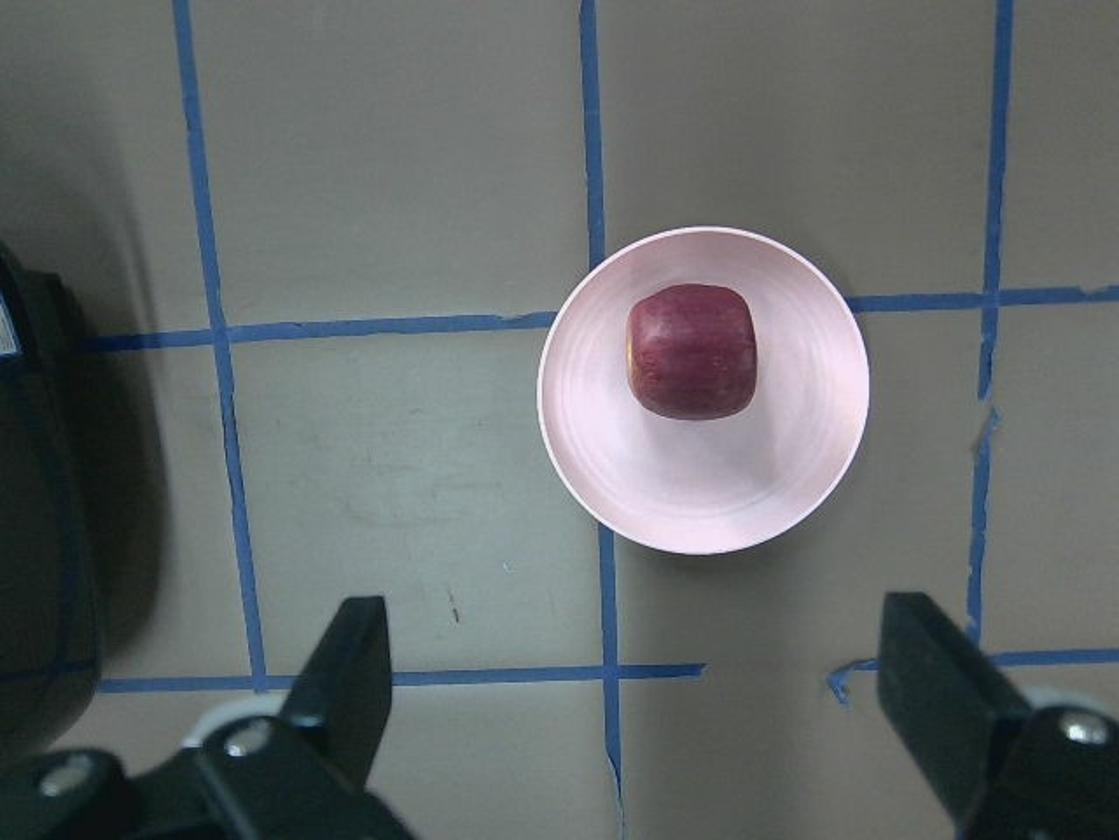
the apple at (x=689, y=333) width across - 68mm.
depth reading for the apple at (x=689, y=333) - 429mm.
